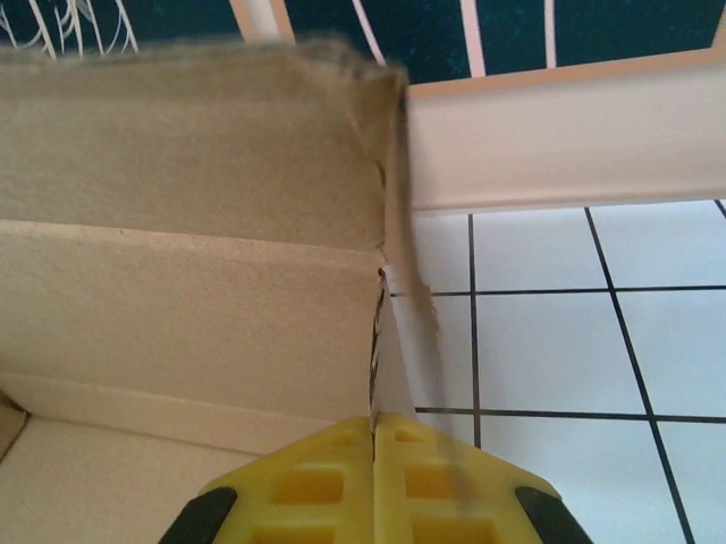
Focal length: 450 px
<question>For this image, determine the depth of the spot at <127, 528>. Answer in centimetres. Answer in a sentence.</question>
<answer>The estimated depth of the spot at <127, 528> from the camera is 26.3 cm.</answer>
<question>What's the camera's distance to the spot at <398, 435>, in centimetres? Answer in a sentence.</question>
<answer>The estimated depth of the spot at <398, 435> from the camera is 8.1 cm.</answer>
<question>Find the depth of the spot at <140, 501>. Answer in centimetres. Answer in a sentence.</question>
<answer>The distance between the lens and the spot at <140, 501> is 27.0 cm.</answer>
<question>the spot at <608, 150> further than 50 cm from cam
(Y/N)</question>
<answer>N</answer>
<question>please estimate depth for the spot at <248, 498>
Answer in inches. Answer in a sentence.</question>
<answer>The spot at <248, 498> lies at roughly 2.4 in from the camera.</answer>
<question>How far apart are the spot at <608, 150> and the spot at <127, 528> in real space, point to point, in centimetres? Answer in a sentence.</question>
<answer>The spot at <608, 150> and the spot at <127, 528> are 45.4 cm apart.</answer>
